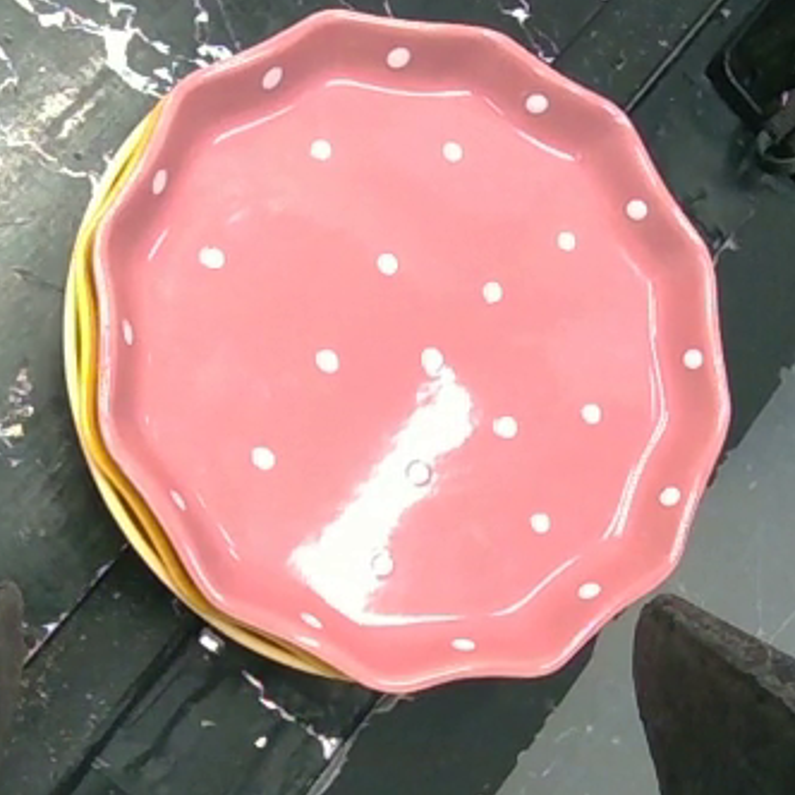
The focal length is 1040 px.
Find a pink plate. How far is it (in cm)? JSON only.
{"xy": [413, 381], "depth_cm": 30.8}
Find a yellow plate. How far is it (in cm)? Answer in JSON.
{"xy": [80, 305], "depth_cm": 27.3}
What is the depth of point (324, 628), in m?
0.280
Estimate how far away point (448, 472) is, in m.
0.308
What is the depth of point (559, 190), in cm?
33.1
